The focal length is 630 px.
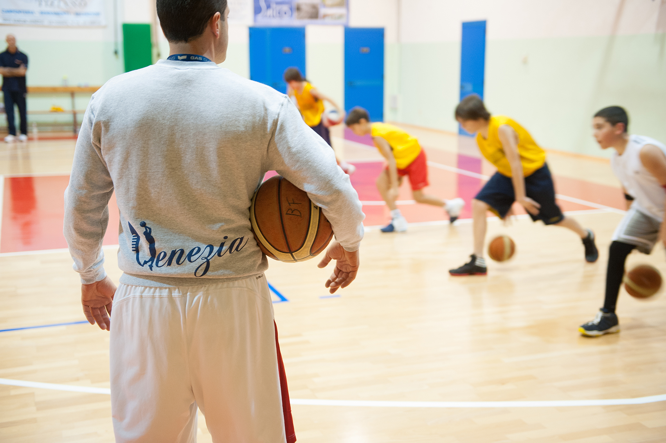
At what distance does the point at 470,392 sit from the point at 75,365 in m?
2.02

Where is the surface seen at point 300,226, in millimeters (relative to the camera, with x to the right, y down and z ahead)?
(-85, 13, 1650)

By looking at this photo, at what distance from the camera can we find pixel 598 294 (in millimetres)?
4496

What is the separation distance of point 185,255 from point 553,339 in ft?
9.29

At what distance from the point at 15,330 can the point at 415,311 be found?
246cm

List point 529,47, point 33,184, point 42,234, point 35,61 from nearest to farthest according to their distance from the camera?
point 42,234, point 33,184, point 529,47, point 35,61

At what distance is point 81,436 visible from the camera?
2.63 m

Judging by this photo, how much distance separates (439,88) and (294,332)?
12.4 metres

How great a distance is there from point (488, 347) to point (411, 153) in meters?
2.93

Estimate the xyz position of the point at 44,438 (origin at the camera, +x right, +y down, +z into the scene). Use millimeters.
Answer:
(-1189, 896, 2615)

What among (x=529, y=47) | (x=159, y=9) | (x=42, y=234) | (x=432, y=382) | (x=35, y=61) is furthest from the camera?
(x=35, y=61)

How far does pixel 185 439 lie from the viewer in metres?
1.61

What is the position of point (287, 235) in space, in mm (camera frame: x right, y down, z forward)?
(-115, 35, 1617)

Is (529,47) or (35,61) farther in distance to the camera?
(35,61)

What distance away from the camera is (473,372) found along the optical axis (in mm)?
3266

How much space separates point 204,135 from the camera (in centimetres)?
138

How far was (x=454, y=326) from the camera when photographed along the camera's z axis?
12.8 ft

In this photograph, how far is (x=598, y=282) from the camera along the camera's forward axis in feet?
15.6

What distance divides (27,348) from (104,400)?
86 cm

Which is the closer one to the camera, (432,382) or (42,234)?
(432,382)

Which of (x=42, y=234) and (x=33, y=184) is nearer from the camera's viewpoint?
(x=42, y=234)

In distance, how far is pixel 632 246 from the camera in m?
3.57

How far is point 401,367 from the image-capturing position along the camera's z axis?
3312 millimetres
